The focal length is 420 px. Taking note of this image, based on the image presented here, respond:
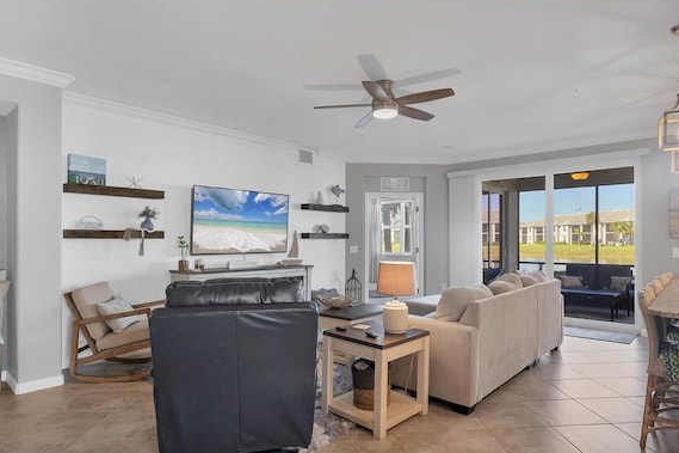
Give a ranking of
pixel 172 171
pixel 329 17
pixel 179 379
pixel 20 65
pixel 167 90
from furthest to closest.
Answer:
pixel 172 171, pixel 167 90, pixel 20 65, pixel 329 17, pixel 179 379

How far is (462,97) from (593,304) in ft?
13.4

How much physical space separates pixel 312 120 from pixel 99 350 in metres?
3.31

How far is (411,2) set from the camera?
8.28 feet

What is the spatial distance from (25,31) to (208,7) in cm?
142

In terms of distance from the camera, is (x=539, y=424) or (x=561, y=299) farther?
(x=561, y=299)

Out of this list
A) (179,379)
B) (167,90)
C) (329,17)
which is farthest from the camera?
(167,90)

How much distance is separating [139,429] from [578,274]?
642 cm

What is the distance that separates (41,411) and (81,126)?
2727mm

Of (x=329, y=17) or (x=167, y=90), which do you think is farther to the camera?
(x=167, y=90)

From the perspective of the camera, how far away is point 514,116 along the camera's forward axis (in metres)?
4.88

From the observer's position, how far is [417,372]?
3294mm

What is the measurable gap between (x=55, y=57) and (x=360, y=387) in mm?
3505

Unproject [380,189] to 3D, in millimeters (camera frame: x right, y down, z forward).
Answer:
(745, -673, 7558)

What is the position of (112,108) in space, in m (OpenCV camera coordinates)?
(-2.42, -1.26, 4.54)

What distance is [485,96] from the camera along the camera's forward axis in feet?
13.7

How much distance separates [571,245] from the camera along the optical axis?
6497 mm

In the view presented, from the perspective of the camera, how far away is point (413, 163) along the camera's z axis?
24.8ft

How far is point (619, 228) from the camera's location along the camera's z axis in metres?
5.97

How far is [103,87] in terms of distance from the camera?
4.07 m

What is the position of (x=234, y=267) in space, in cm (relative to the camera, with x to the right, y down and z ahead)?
(-137, 53, 548)

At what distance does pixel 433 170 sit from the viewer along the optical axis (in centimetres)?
756

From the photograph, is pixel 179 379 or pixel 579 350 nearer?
pixel 179 379
